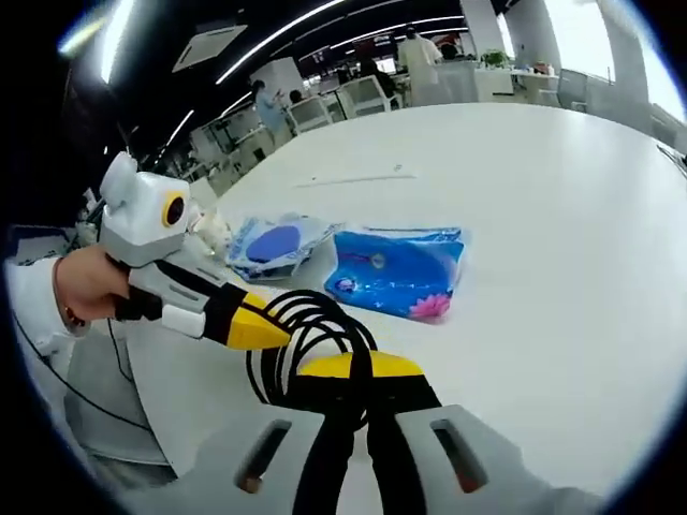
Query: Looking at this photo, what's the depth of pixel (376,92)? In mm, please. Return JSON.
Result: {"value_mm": 2066}
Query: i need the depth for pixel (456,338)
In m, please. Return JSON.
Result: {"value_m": 0.159}
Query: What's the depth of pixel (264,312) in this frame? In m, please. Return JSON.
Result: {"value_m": 0.161}
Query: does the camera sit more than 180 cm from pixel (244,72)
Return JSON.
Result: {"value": true}
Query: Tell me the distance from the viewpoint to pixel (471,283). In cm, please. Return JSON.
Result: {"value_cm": 18.8}
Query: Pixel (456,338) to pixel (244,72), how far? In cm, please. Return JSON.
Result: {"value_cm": 617.0}
